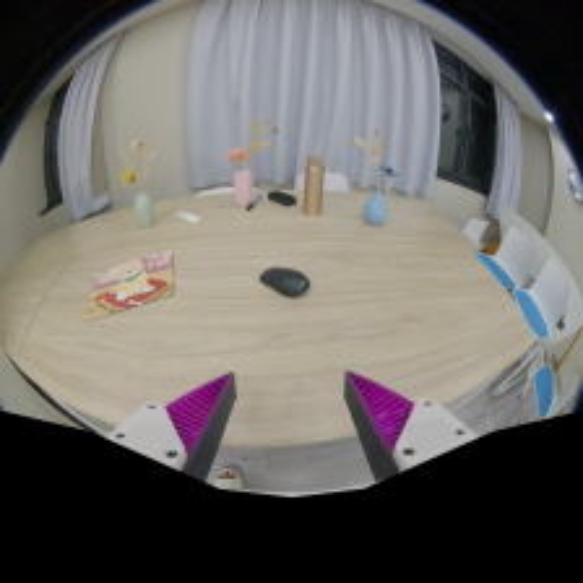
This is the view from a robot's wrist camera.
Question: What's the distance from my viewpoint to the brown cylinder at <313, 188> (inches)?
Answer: 28

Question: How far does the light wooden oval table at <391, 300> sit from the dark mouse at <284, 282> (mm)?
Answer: 236

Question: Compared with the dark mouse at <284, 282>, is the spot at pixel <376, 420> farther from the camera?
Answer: no

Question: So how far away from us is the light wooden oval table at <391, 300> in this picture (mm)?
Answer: 468

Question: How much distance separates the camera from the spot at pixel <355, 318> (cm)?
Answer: 42

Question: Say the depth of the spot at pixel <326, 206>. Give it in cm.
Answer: 86

